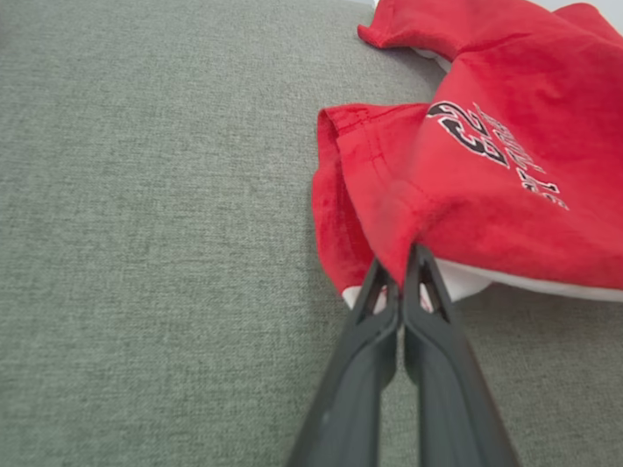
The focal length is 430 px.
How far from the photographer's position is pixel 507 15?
0.23 m

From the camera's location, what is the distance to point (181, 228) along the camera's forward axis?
163mm

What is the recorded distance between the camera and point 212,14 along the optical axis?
28.0 centimetres

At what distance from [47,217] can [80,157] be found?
30mm

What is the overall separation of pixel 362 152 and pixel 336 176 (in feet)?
0.05

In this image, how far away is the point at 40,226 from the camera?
158 mm

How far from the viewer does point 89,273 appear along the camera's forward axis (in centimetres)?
14.9

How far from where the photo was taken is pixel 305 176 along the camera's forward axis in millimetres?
185

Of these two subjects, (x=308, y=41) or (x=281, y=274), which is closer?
(x=281, y=274)

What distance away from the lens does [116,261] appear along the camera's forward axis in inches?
6.02

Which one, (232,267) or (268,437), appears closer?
(268,437)

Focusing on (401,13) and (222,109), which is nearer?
(222,109)

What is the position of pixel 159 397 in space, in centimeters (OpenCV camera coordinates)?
(-4.2, 4.6, 13.0)

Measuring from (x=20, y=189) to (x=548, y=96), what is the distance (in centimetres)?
22.7

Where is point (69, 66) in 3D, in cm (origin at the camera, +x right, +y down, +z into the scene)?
(-11.2, -7.9, 21.7)

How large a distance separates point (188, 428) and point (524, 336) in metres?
0.11

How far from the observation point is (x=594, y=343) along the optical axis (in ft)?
0.48
